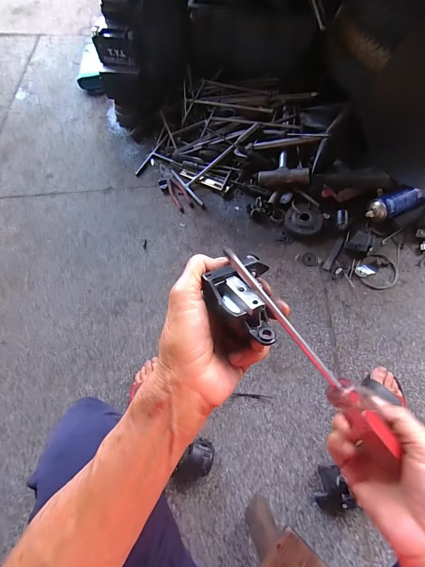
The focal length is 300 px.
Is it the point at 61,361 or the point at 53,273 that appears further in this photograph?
the point at 53,273

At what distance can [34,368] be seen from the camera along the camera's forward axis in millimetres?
742

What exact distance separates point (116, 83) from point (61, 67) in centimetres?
46.5

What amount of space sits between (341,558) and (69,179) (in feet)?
3.972

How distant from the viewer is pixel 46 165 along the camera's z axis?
1030mm

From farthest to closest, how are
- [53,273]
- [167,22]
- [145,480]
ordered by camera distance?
1. [167,22]
2. [53,273]
3. [145,480]

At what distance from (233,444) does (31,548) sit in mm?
508

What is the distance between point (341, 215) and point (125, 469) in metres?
0.793

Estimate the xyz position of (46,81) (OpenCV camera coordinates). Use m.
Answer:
(-0.687, -0.839, 1.229)

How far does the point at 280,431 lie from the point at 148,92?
3.757 feet

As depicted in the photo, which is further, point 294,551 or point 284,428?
point 284,428

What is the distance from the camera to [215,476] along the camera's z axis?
24.45 inches

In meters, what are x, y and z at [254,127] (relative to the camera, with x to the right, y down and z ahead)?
(0.130, -0.480, 0.912)

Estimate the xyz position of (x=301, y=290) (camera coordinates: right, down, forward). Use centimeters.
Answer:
(23.3, 1.7, 77.1)

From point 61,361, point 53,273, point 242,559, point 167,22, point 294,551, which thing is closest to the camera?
point 294,551

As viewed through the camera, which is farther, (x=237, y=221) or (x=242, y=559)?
(x=237, y=221)

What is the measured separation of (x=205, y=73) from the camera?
1010 mm

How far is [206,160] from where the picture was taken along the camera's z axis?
93.5 cm

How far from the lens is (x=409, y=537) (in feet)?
0.685

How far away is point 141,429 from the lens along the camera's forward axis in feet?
0.667

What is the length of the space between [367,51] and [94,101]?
3.143ft

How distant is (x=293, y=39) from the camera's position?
0.925 meters

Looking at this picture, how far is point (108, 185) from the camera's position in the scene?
97.9cm
